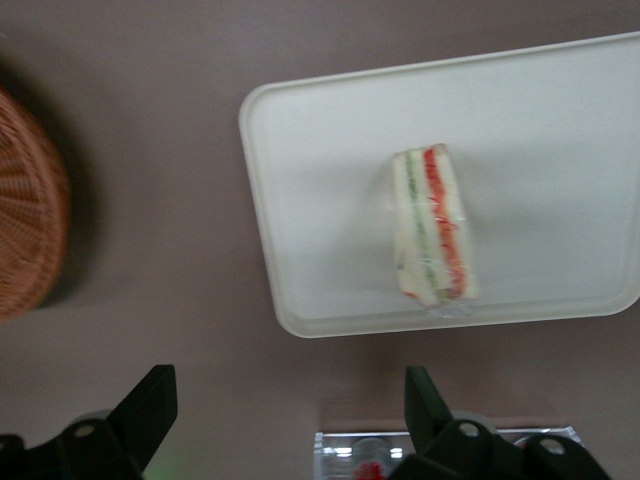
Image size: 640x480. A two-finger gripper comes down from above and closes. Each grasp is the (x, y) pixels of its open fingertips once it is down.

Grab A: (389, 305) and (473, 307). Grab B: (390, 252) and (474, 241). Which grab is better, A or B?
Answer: B

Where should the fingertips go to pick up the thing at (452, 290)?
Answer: [[386, 236], [474, 225]]

